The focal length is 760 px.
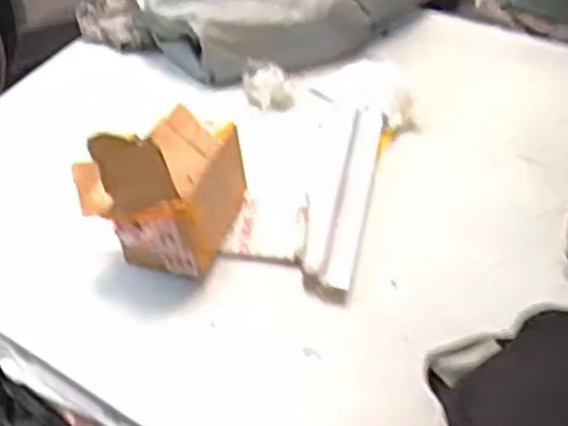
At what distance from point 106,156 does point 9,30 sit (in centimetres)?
166.9

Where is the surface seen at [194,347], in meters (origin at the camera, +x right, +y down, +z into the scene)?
(-0.122, 0.178, 1.017)

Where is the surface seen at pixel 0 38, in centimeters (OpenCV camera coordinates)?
(-94.0, -58.9, 240.0)

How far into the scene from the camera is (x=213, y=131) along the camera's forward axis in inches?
42.90

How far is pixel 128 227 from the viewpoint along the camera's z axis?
98.8cm

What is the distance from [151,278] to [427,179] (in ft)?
1.467

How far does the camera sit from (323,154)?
1.304m

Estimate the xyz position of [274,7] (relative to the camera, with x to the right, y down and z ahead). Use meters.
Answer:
(-0.024, -0.377, 1.432)

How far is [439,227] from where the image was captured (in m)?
1.177

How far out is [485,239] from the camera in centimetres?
119.1

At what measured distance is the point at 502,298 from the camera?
1.119m

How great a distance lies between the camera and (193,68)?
147.0 centimetres

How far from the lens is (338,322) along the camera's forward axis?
1037mm

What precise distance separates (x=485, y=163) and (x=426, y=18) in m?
0.494

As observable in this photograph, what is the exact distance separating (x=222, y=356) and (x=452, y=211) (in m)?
0.421

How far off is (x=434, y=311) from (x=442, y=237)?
0.131m

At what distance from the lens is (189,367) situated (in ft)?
3.279
